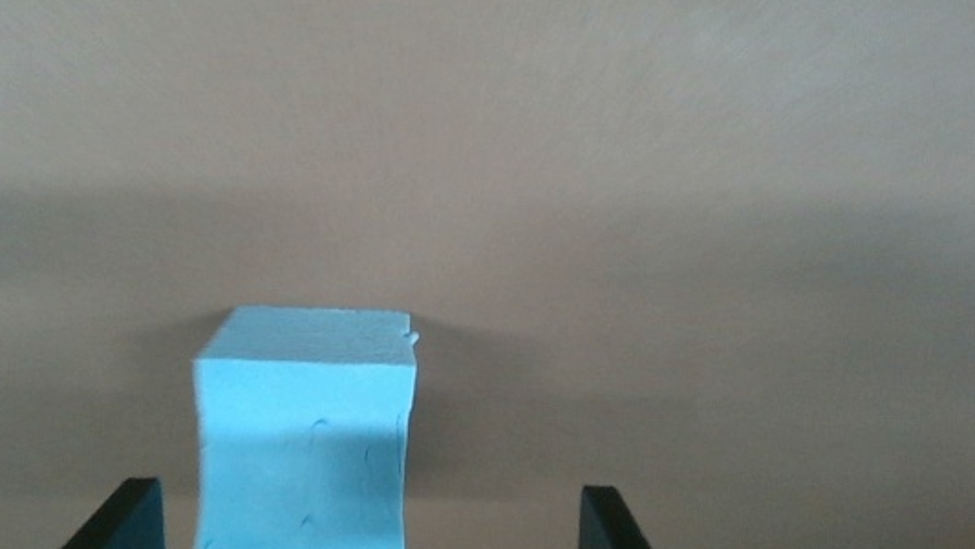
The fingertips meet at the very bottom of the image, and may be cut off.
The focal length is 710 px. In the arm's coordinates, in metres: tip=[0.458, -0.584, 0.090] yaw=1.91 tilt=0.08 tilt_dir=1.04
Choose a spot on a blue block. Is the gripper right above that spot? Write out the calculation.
Blue block: at (306, 440)
Going straight down, the gripper lands at: (374, 468)
Error right in the picture ≈ -0.018 m
Error up in the picture ≈ 0.009 m
Picture right, in the arm's axes = (cos(yaw), sin(yaw)) = (cos(1.91), sin(1.91)) = (-0.333, 0.943)
Picture up, in the arm's axes = (-sin(yaw), cos(yaw)) = (-0.943, -0.333)
Move = error right · picture right + error up · picture up = -0.018 · (-0.333, 0.943) + 0.009 · (-0.943, -0.333) = (-0.002, -0.020) m
New position = tip + move = (0.458, -0.584) + (-0.002, -0.020) = (0.456, -0.604) m
Distance to move = √((-0.002)² + (-0.020)²) = 0.02010 m
Lined up (within 0.02 m)? 0.02010 ≥ 0.02, so no
